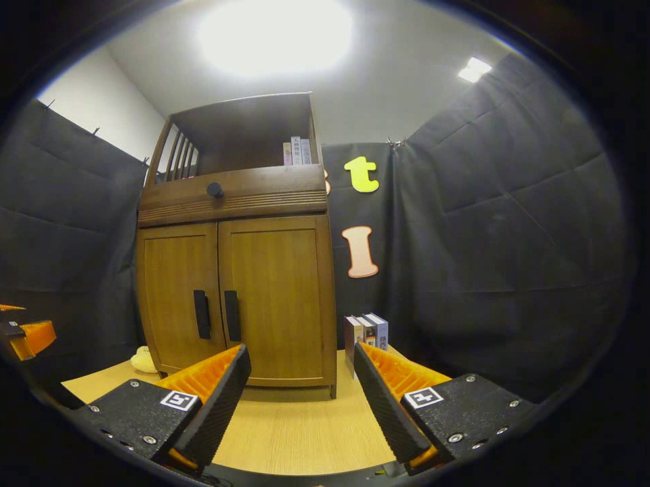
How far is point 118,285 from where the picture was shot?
38.54 inches

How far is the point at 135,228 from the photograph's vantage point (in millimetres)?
1149

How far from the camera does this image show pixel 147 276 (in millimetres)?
446

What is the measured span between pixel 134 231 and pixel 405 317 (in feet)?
6.223

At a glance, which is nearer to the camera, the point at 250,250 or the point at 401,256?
the point at 250,250

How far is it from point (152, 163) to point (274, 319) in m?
0.699

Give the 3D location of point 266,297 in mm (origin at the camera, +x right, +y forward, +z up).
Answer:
(-138, 487, -146)

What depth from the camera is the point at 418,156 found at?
104.3 centimetres

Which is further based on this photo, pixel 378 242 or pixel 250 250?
pixel 378 242

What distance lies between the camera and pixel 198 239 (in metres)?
0.486

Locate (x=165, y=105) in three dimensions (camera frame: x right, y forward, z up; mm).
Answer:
(-1721, 1452, 1828)

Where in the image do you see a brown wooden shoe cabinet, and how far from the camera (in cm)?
[235,270], 48.8 cm

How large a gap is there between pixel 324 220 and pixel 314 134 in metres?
0.348

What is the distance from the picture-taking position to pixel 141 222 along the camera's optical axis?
46.1cm

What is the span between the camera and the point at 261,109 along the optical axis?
2.256 feet

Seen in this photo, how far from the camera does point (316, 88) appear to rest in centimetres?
148.6

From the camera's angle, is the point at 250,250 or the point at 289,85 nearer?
the point at 250,250

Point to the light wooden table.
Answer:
(293,426)

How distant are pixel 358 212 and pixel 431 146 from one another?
0.605 meters
